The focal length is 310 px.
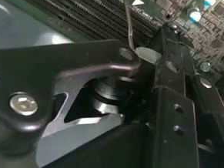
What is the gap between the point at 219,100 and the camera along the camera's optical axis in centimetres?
11.1

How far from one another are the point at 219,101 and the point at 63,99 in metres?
0.056

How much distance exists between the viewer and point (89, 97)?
109mm

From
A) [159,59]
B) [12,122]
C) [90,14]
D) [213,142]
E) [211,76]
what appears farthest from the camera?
[211,76]

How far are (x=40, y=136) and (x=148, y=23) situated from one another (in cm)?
15.6

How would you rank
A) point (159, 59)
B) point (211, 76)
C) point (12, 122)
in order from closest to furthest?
1. point (12, 122)
2. point (159, 59)
3. point (211, 76)

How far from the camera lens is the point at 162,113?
8.5 cm

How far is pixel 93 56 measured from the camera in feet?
0.328

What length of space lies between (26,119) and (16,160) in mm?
10

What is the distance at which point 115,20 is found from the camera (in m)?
0.217

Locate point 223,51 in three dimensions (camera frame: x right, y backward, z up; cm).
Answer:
(8.5, -22.3, 2.5)

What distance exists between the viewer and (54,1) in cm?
21.4

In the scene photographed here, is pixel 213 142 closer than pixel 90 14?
Yes

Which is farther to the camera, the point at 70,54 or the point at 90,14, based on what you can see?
the point at 90,14

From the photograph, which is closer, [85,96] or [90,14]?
[85,96]

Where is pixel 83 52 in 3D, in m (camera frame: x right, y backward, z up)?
(-0.009, -0.099, 0.010)

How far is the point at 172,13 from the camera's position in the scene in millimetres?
210

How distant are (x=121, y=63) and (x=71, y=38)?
0.134 m

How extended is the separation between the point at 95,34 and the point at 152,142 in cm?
16.1

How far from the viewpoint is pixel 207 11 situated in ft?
0.676

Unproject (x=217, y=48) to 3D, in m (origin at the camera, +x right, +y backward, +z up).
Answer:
(0.079, -0.222, 0.027)

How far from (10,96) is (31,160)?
15 millimetres

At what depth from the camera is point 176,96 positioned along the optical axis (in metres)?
0.096
